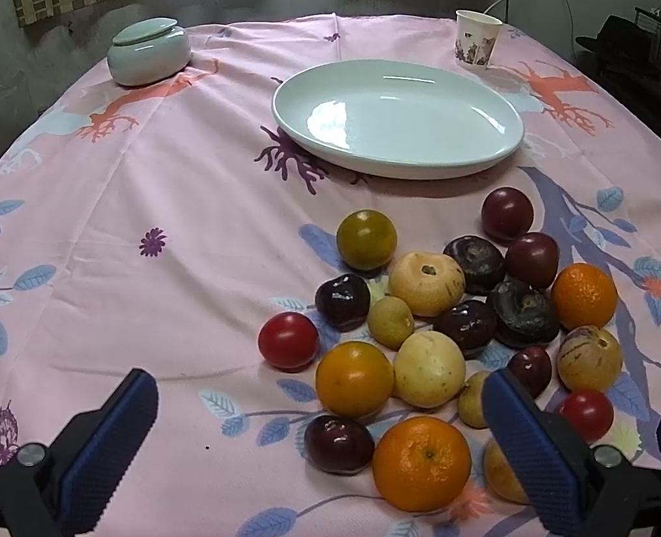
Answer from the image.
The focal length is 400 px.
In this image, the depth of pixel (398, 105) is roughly 0.425 meters.
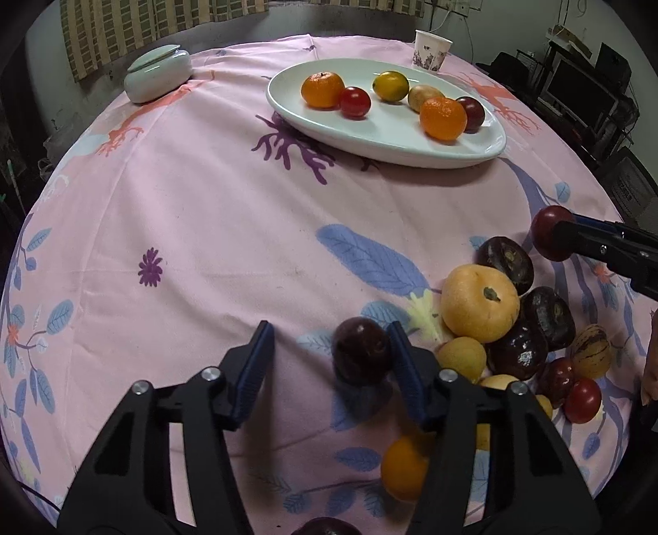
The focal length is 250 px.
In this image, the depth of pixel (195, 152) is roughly 0.199 meters.
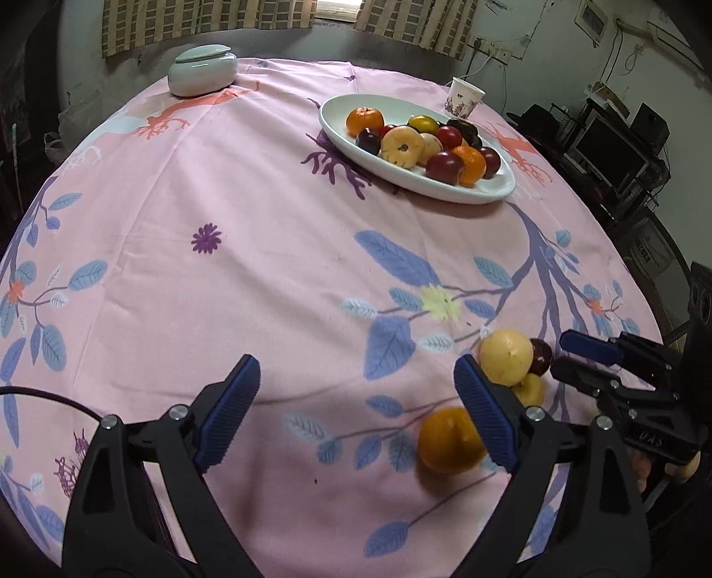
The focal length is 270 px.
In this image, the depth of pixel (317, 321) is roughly 0.160 meters.
